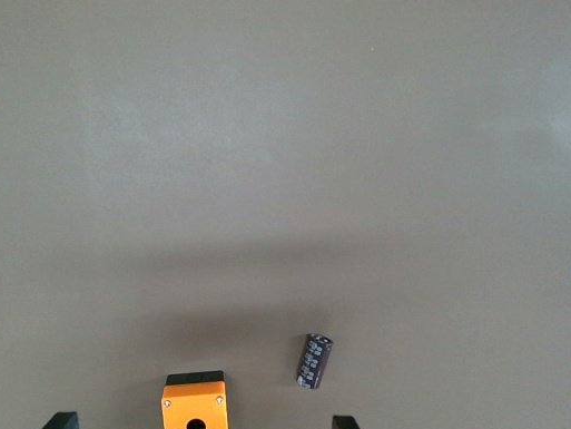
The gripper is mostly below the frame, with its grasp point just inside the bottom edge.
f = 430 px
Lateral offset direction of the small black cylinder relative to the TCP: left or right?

right

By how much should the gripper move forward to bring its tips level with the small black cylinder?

35 cm

